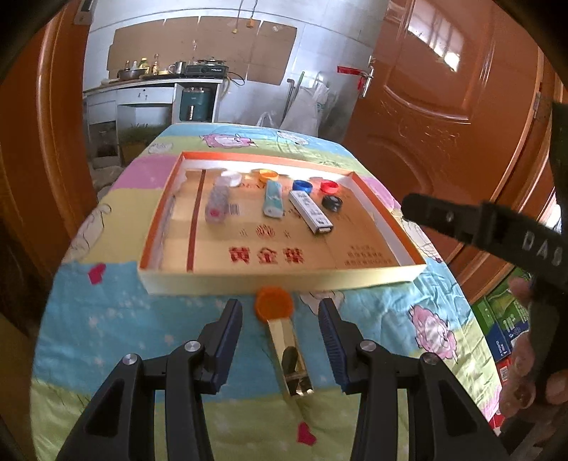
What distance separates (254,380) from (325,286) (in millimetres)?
105

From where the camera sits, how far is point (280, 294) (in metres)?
0.18

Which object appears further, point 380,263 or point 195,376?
point 380,263

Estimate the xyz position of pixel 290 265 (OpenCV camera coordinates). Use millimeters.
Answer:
(9, 18, 216)

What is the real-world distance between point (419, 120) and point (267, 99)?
62.63 inches

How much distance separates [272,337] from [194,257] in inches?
4.07

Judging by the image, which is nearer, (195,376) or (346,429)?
(195,376)

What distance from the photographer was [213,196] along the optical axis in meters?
0.22

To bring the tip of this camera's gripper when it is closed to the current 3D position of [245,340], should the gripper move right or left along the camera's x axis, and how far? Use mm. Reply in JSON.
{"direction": "left", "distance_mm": 27}

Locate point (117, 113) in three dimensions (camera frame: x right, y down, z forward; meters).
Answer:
(-1.289, -1.054, 1.088)

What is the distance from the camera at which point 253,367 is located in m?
0.14

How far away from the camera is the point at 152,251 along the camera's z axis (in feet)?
0.55

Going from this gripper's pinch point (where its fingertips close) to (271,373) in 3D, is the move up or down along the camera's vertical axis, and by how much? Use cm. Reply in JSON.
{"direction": "down", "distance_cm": 5.6}

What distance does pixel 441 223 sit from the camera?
3.73 inches

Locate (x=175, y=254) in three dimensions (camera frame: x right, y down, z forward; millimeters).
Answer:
(-100, 6, 187)

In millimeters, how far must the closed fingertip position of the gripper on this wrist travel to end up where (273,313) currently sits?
39

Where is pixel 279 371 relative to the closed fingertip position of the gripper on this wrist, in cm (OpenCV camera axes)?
(-0.1, 5.1, 0.4)

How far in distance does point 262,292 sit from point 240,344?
46 millimetres

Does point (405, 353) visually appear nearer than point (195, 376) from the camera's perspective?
No

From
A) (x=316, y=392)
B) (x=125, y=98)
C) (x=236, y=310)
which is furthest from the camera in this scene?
(x=125, y=98)

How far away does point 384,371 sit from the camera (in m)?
0.06

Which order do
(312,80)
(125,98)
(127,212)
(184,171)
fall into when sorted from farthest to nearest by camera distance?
(312,80) → (125,98) → (184,171) → (127,212)

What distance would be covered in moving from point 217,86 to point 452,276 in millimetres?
1666

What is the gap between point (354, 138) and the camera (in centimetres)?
94.8

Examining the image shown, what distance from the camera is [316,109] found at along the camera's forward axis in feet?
4.04

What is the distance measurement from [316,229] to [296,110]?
147.3 cm

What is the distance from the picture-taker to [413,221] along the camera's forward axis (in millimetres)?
116
